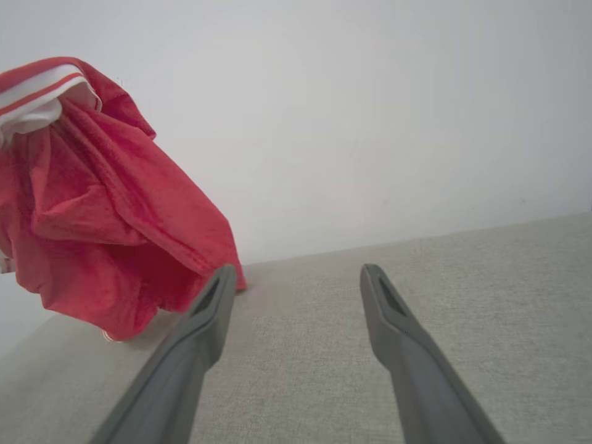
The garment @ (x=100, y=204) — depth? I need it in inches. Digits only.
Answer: 9.9
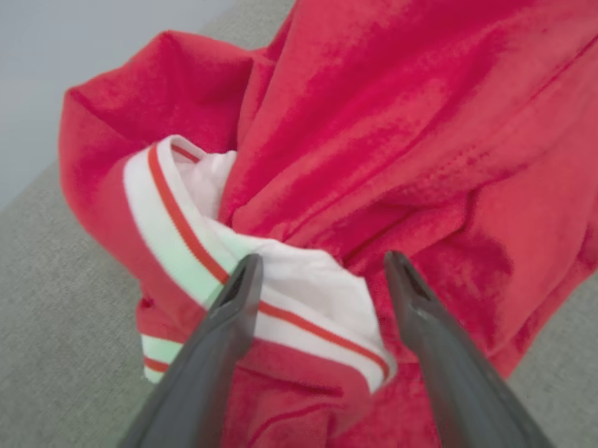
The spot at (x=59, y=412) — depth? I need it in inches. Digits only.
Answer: 6.3
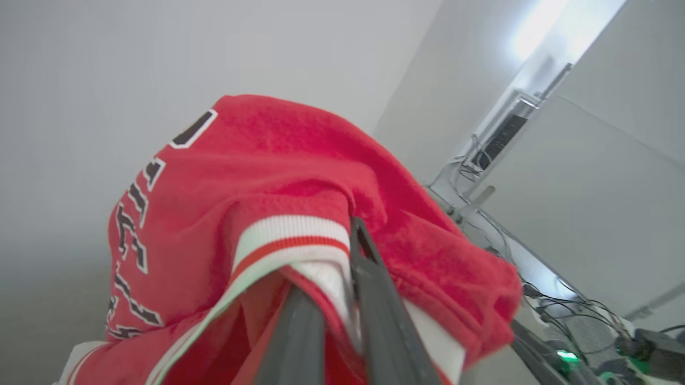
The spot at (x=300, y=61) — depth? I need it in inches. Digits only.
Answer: 15.1
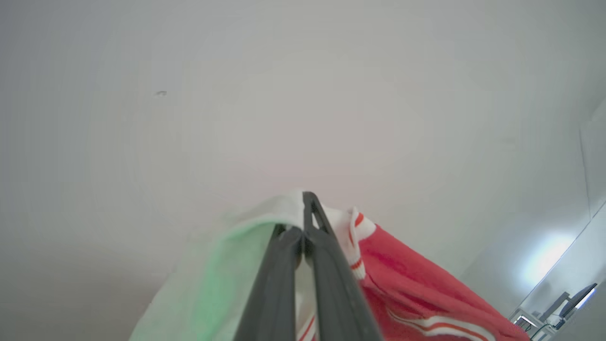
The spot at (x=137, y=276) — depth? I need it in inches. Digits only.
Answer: 10.7
